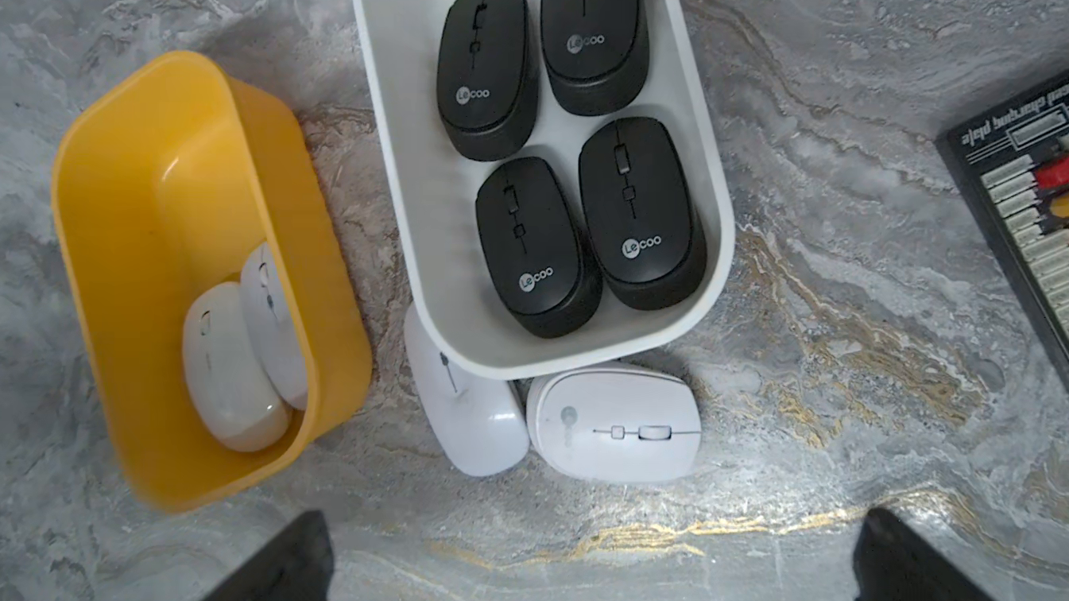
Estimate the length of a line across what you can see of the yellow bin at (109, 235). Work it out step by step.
Actual size ≈ 18.4 cm
Edge pixels: (77, 311), (336, 235)
Size in pixels = √((336 − 77)² + (311 − 235)²) = 270 px
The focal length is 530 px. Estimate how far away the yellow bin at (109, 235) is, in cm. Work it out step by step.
Depth = focal length × actual size ÷ size in pixels = 530 × 18.4 ÷ 270 = 36.1 cm
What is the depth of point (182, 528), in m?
0.391
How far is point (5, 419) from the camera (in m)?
0.443
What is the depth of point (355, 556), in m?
0.353
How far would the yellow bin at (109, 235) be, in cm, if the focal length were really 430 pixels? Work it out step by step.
Depth = focal length × actual size ÷ size in pixels = 430 × 18.4 ÷ 270 = 29.3 cm
